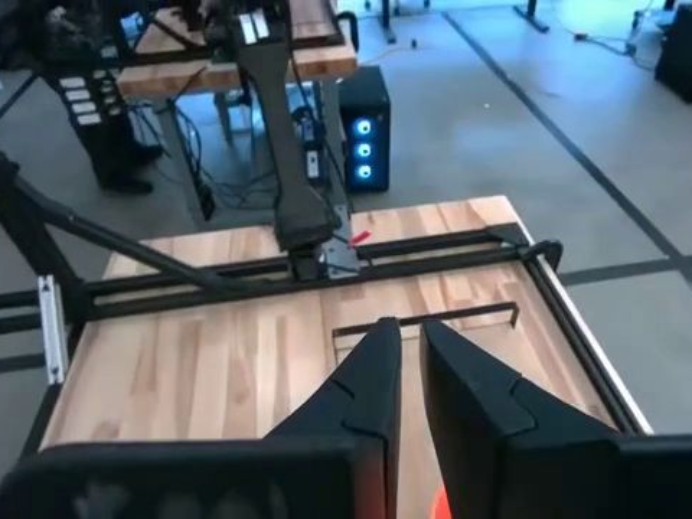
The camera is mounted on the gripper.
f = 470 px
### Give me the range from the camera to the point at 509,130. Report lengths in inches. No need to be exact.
111

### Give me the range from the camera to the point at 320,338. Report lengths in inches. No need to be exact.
28

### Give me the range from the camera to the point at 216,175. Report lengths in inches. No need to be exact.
99

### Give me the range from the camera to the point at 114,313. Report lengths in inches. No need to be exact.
30

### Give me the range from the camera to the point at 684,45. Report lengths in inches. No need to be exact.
117

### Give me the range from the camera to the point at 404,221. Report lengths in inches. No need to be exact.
35

